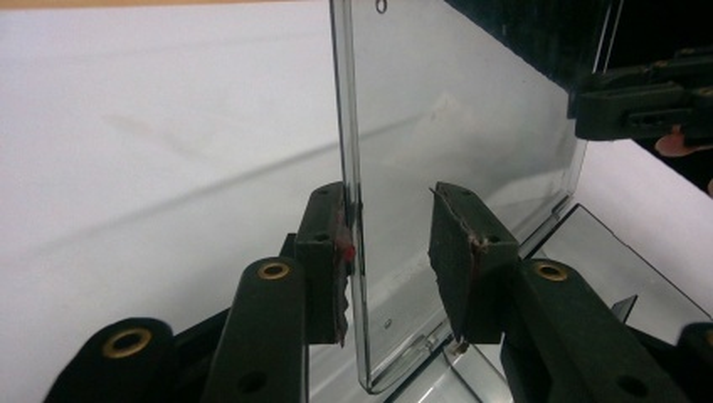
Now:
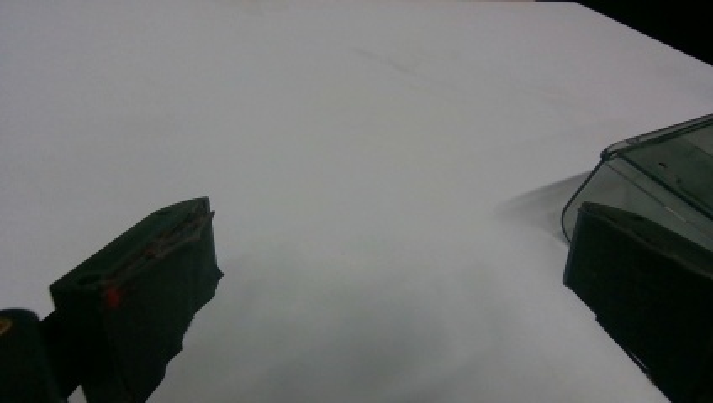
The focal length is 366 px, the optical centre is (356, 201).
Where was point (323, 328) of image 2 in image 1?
out of view
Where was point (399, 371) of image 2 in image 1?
out of view
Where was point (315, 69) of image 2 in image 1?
[25, 174]
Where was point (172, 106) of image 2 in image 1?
out of view
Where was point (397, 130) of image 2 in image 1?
[147, 288]
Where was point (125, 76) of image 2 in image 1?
out of view
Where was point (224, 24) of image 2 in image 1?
out of view
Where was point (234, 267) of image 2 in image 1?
out of view
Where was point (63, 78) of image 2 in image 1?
out of view
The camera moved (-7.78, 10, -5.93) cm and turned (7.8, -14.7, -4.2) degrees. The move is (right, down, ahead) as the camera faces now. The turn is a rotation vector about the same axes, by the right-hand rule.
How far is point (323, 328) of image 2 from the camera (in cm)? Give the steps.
In image 1: out of view, so can't triangulate
Estimated depth ≈ 13.1 cm
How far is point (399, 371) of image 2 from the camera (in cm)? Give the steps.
In image 1: out of view, so can't triangulate
Estimated depth ≈ 12.5 cm
